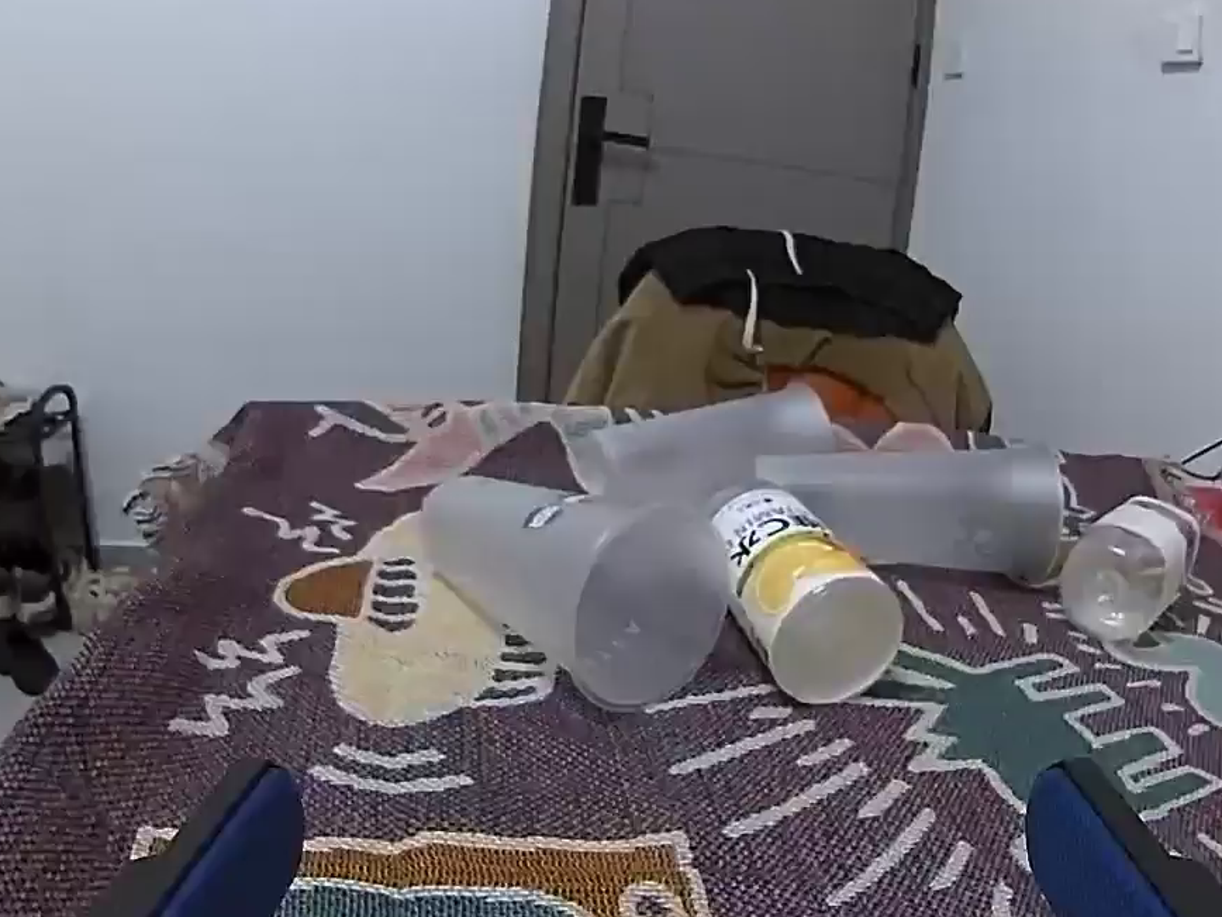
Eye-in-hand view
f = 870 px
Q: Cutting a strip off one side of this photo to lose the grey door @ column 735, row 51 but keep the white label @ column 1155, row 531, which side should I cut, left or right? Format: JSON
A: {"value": "left"}
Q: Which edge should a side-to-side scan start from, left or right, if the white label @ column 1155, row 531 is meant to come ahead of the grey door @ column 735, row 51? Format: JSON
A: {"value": "right"}
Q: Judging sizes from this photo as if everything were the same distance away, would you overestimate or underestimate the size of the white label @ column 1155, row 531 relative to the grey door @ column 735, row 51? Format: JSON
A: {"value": "overestimate"}
